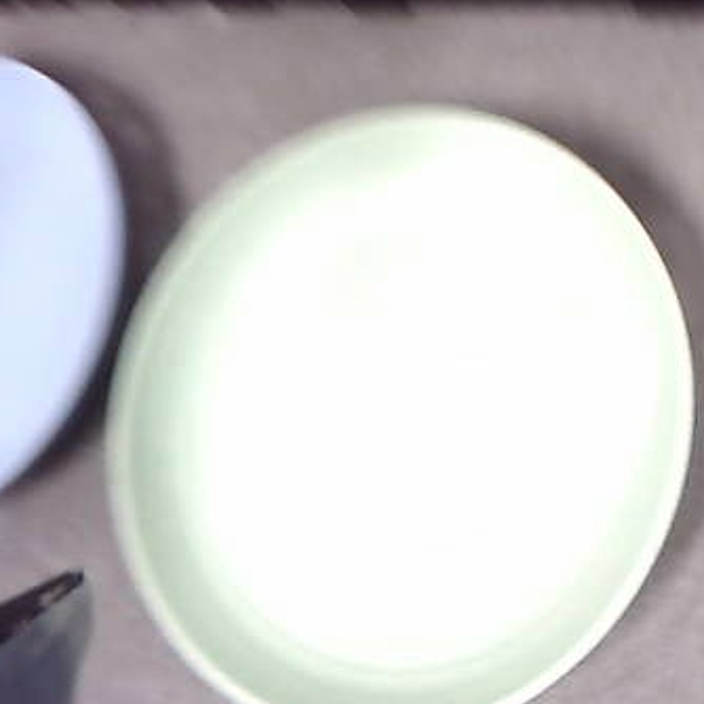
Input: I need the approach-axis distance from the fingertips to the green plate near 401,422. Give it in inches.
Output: about 7.7 in
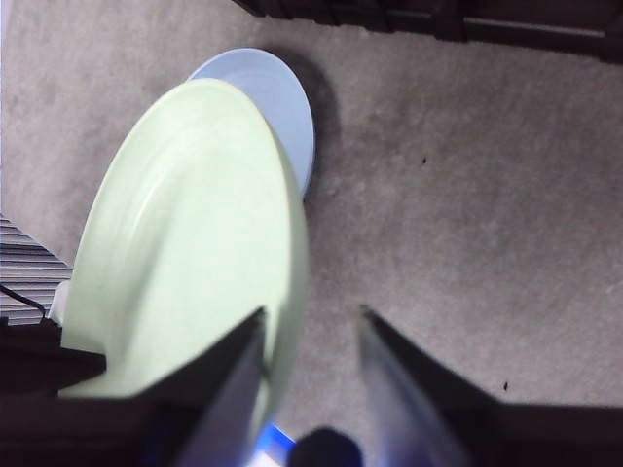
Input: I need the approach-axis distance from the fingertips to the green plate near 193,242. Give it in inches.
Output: about 3.8 in
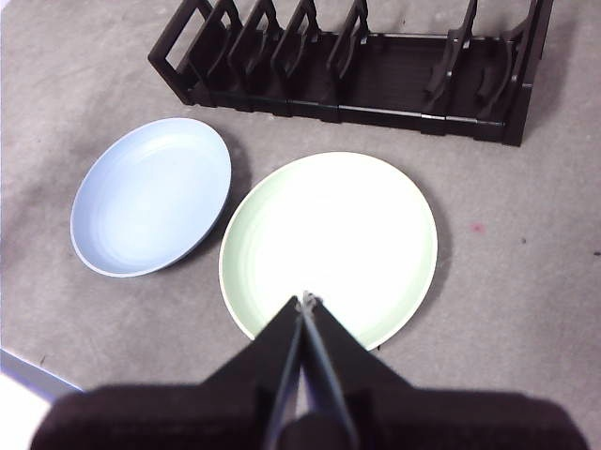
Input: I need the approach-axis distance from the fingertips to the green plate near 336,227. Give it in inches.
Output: about 10.9 in
